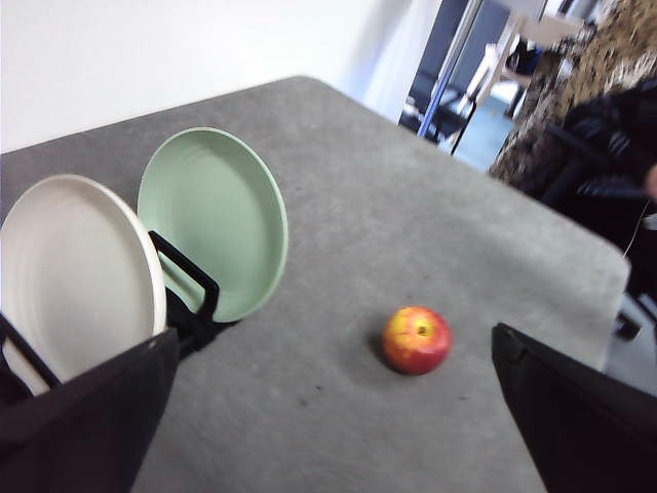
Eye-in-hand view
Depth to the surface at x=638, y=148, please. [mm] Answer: 1255mm
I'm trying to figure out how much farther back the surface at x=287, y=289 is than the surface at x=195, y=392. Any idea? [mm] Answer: 127mm
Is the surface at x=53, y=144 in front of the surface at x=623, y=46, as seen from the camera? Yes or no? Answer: Yes
